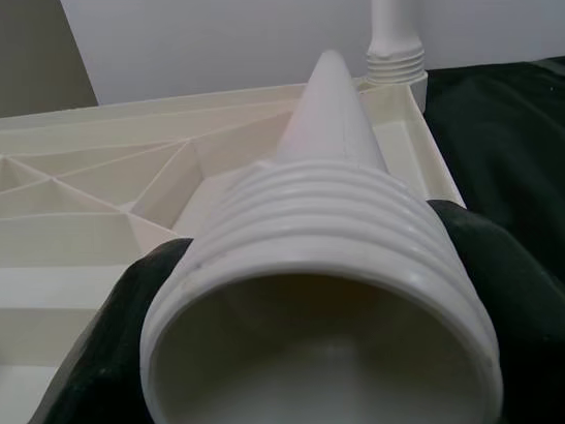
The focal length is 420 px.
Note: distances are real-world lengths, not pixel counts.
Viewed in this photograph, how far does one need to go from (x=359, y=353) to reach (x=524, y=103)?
37.5cm

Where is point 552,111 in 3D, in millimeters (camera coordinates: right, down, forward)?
(228, -85, 354)

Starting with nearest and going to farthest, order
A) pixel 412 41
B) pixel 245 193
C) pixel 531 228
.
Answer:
pixel 245 193, pixel 531 228, pixel 412 41

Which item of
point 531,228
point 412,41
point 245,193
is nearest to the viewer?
point 245,193

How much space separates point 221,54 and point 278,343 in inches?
18.27

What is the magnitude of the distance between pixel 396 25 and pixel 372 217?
0.381 meters

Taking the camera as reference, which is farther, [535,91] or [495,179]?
[535,91]

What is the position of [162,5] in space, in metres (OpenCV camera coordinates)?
(-0.141, -0.242, 0.481)

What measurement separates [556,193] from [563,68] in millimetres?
274

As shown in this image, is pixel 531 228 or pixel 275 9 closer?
pixel 531 228

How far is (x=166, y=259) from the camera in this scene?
73 millimetres

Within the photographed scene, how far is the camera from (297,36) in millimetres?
457

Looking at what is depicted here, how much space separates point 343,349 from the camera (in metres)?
0.079

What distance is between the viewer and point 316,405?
7.3cm

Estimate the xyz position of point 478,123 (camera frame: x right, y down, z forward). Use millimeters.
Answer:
(161, -73, 343)

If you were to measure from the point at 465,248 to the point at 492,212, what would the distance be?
190 mm

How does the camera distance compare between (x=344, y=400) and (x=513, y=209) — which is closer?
(x=344, y=400)

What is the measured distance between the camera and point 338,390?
2.94 inches

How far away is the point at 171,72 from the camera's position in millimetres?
509

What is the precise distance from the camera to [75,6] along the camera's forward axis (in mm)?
509

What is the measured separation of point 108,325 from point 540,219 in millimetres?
229

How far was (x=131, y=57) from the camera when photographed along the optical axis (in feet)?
1.693

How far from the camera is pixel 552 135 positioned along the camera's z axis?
0.311 meters
